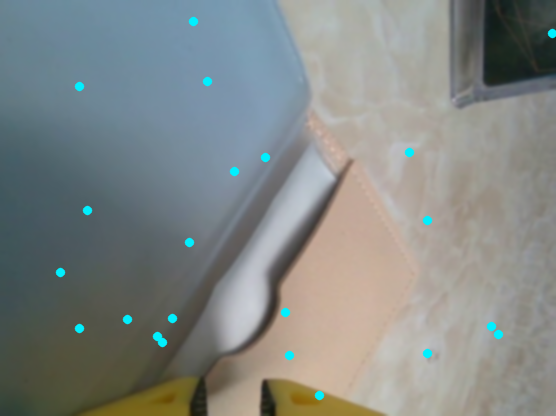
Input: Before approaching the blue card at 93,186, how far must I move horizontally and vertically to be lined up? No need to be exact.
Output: Left by 0.03 m / up by 0.05 m.
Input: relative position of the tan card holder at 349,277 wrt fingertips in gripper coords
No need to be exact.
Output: Right by 0.04 m / up by 0.01 m / forward by 0.05 m.
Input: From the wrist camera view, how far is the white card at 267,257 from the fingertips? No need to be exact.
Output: 0.04 m.
